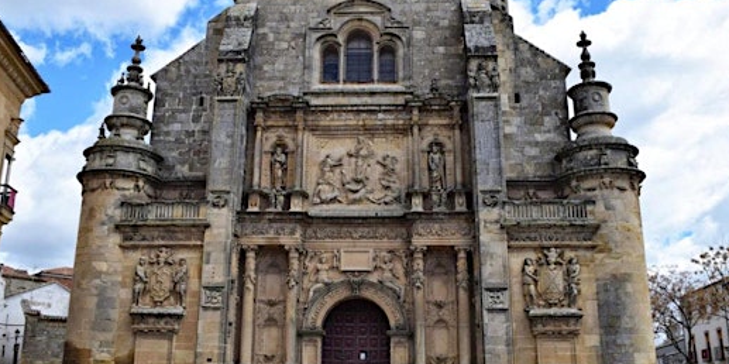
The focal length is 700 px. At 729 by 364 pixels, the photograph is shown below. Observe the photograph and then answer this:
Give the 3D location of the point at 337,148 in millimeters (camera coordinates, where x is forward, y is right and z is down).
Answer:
(19854, -756, -935)

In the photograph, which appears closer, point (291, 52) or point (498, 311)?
point (498, 311)

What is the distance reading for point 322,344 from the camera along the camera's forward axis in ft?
59.6

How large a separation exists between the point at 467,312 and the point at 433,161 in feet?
13.7

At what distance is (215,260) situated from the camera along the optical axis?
17657 millimetres

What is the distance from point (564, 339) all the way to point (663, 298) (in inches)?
853

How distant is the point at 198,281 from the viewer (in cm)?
1769

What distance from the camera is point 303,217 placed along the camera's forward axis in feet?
61.1

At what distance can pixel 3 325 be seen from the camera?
46.5m

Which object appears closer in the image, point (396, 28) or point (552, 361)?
point (552, 361)

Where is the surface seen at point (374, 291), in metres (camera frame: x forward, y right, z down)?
(18.30, 0.26, 2.84)

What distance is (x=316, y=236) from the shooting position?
1881 centimetres

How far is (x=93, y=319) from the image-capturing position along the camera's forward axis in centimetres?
1743

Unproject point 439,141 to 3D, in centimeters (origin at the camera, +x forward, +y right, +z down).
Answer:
(1963, 208, -112)

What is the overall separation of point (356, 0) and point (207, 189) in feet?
24.3

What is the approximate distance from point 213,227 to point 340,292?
144 inches

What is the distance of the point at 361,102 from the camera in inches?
790

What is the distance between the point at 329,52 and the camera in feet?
69.6

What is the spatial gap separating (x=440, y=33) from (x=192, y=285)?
10.2 meters

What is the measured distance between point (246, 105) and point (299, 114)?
1507 millimetres
